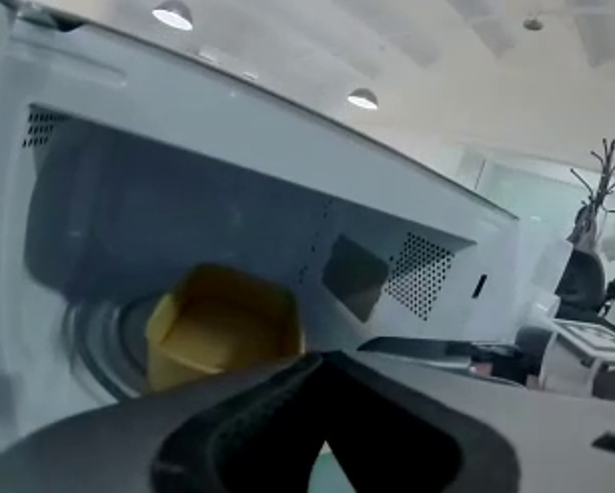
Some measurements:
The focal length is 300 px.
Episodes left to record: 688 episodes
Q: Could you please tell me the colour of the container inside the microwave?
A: The container is yellow.
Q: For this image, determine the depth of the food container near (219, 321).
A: Roughly 30.6 centimetres from the viewpoint.
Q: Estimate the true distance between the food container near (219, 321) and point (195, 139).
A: ~23.4 centimetres
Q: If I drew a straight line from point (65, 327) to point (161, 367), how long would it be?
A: Just about 10.4 centimetres.
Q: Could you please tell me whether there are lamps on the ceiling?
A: Yes, there are lamps on the ceiling.
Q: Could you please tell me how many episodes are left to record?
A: 688 episodes
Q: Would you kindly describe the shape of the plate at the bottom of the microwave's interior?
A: The plate is round.
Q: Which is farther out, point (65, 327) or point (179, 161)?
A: Farther: point (179, 161)
